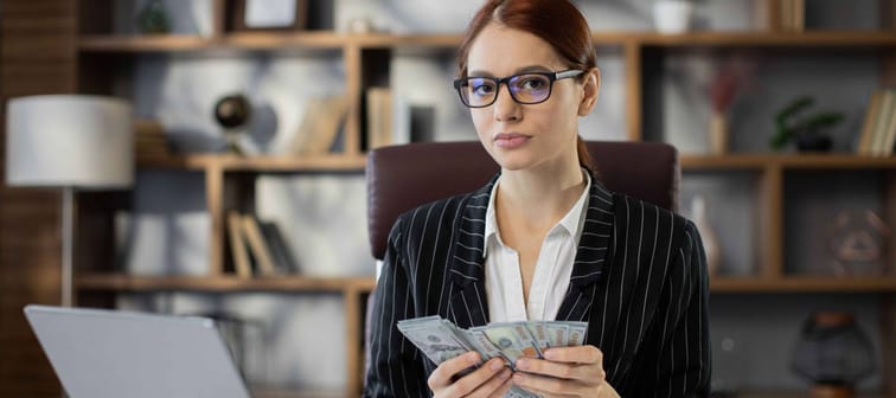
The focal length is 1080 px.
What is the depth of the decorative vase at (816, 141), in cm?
364.1
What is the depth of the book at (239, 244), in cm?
370.1
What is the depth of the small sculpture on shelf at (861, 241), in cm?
374.4
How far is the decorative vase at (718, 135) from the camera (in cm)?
367.2
